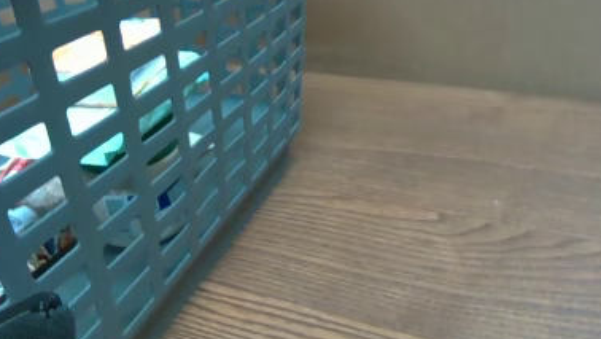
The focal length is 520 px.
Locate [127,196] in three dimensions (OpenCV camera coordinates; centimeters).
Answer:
(-8.8, 1.4, 27.3)

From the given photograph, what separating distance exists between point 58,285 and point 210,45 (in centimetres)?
14.7

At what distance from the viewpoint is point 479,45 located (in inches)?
24.09

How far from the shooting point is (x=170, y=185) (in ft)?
0.96

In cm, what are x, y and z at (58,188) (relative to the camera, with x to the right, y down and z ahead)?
(-10.5, 0.8, 23.3)

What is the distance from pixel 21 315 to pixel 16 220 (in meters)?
0.16

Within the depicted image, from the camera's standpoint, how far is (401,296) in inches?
13.83

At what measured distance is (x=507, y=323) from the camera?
32.2cm

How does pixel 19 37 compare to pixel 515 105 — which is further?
pixel 515 105

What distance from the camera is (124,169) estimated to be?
251 mm

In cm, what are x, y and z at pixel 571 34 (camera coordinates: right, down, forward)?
(30.9, -15.4, 55.9)

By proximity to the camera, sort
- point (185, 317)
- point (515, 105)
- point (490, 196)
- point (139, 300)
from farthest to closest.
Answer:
point (515, 105) > point (490, 196) > point (185, 317) > point (139, 300)

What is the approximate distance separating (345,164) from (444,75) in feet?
0.78

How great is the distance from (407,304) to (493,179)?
17.4cm

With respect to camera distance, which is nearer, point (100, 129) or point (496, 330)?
point (100, 129)

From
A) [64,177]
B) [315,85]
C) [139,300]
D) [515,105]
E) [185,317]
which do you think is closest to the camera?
[64,177]

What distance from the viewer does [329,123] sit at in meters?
0.58

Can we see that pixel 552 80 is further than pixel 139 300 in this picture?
Yes

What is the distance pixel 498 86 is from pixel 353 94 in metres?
0.18

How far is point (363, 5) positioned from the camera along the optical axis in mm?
653

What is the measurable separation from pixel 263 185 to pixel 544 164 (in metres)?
0.26

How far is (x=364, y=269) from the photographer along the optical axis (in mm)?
376

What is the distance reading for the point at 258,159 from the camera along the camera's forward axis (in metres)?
0.41
